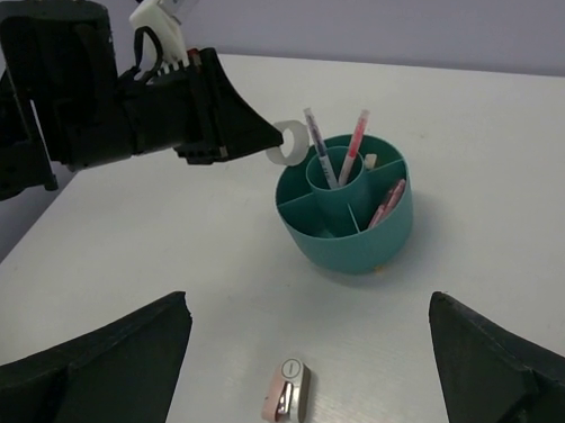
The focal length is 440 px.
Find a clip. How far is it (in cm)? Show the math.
Position in the image: (286, 399)
Edges: (283, 416), (297, 359)
Size in the image = sqrt((297 - 283)**2 + (416 - 359)**2) = 59 px
True size ~ 5.7 cm
Depth = focal length * true size / size in the image = 440 * 5.7 / 59 = 42.5 cm
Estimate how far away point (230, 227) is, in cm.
61.3
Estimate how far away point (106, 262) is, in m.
0.64
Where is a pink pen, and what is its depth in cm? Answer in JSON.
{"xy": [361, 126], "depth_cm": 43.1}
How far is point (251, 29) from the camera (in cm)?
79.7
